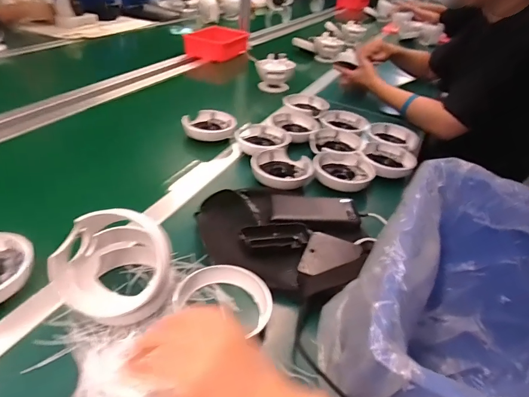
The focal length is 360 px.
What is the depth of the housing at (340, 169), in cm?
74.1
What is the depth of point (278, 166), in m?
0.712
